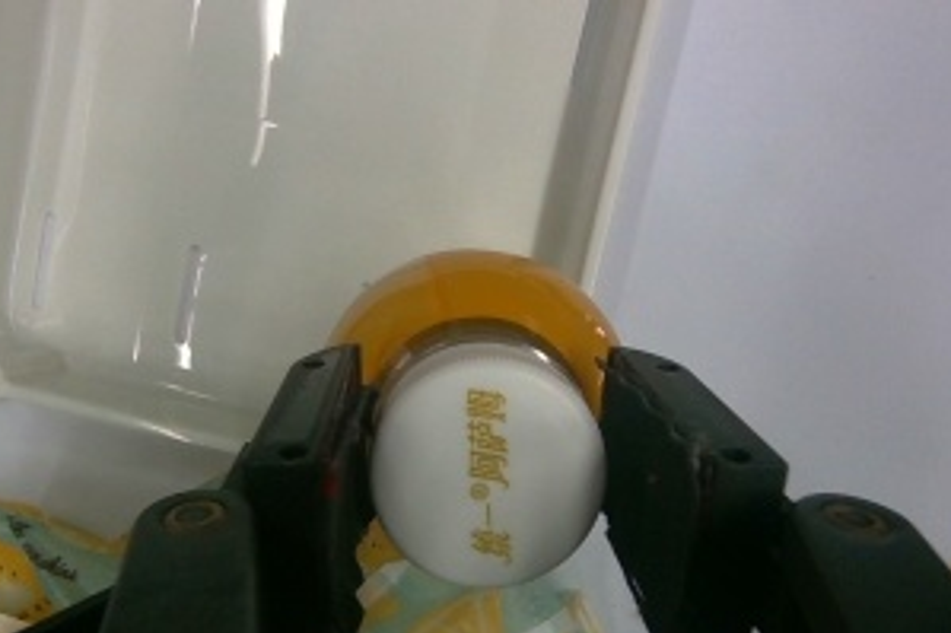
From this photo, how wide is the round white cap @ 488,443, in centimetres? 3.1 centimetres.
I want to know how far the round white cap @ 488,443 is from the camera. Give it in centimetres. 9.1 centimetres.
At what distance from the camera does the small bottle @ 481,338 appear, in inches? 3.7 inches.
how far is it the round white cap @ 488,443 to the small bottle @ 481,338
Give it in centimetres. 1.5 centimetres.
